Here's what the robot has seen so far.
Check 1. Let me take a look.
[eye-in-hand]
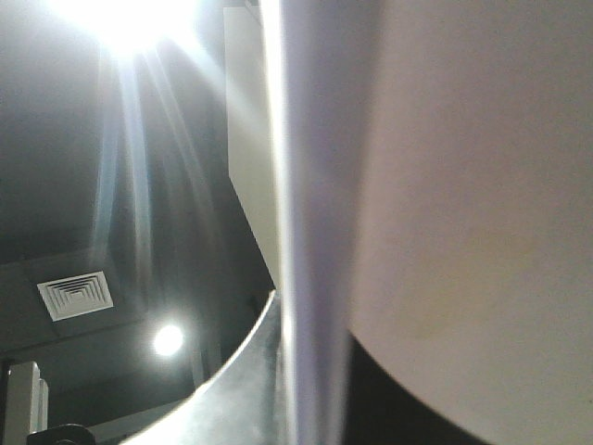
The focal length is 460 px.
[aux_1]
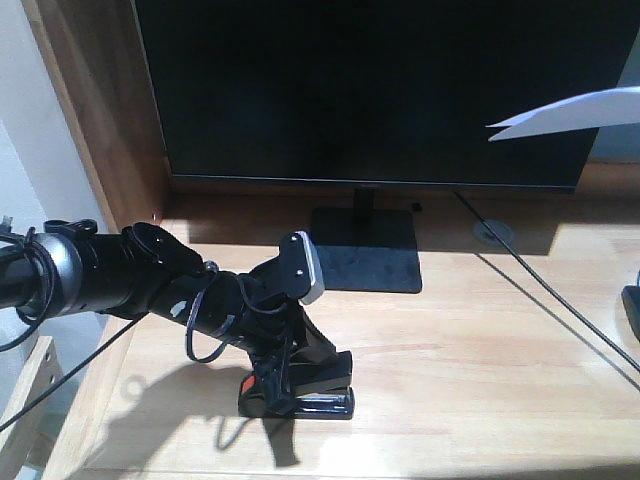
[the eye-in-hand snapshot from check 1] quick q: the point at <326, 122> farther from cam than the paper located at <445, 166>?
No
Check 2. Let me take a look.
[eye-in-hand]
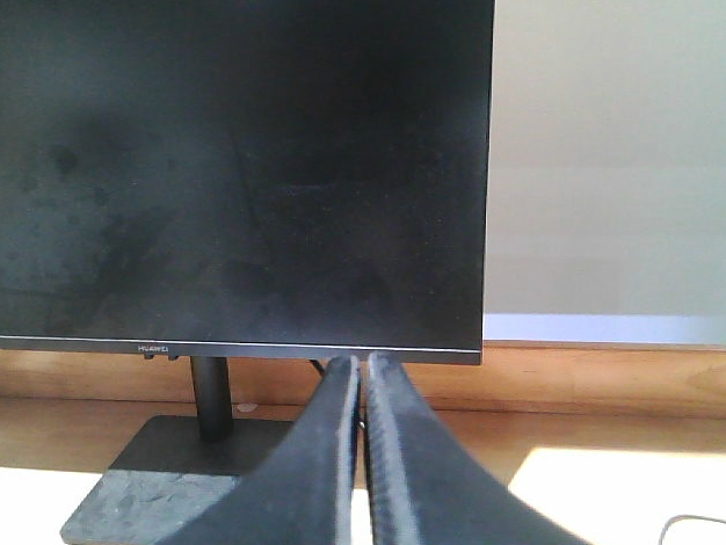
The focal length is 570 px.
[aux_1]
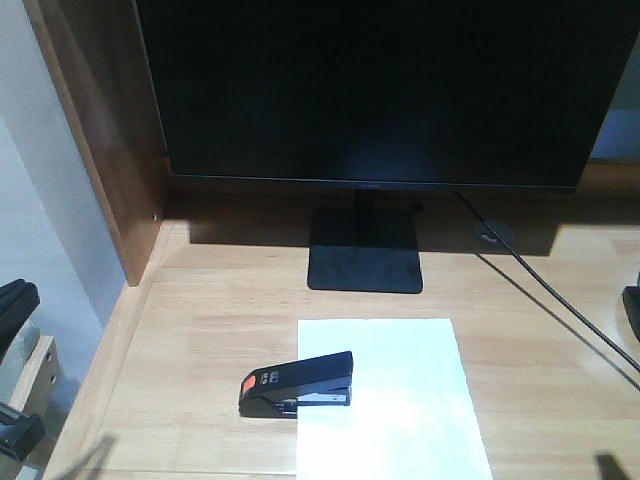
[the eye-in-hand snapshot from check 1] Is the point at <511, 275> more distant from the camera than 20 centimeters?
Yes
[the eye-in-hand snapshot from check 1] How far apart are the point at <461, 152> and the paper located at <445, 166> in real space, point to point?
1.4 centimeters
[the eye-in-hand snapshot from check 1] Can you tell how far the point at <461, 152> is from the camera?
28.3 centimeters
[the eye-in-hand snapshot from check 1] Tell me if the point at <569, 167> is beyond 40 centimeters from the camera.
No
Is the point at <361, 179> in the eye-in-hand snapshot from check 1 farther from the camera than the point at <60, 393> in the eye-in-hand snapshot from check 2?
No
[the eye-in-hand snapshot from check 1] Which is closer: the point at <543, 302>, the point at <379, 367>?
The point at <379, 367>
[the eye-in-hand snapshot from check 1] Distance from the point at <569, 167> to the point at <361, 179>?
13.3 centimeters
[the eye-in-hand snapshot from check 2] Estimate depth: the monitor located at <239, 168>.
42.8 centimeters
